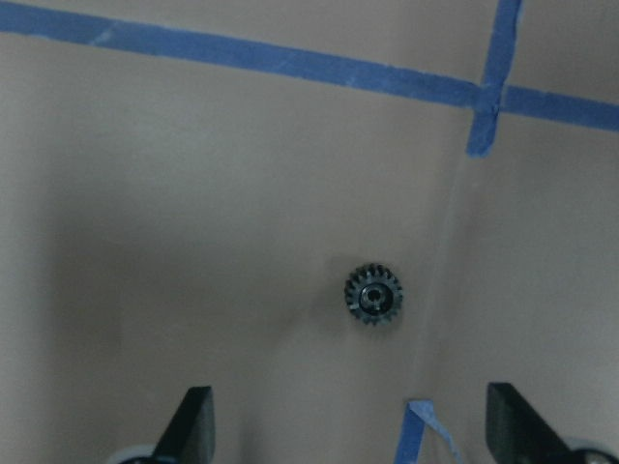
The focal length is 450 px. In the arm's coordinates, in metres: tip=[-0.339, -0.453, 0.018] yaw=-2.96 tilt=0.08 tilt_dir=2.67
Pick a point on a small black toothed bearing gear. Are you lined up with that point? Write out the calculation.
Small black toothed bearing gear: pixel (372, 290)
Where the gripper would land: (339, 365)
Error right in the picture ≈ 0.012 m
Error up in the picture ≈ 0.033 m
Picture right, in the arm's axes = (cos(yaw), sin(yaw)) = (cos(-2.96), sin(-2.96)) = (-0.984, -0.181)
Picture up, in the arm's axes = (-sin(yaw), cos(yaw)) = (0.181, -0.984)
Move = error right × picture right + error up × picture up = 0.012 × (-0.984, -0.181) + 0.033 × (0.181, -0.984) = (-0.006, -0.035) m
Goal = tip + move = (-0.339, -0.453) + (-0.006, -0.035) = (-0.345, -0.488) m
Distance to move = √((-0.006)² + (-0.035)²) = 0.036 m
Lined up (within 0.02 m)? 0.036 ≥ 0.02, so no
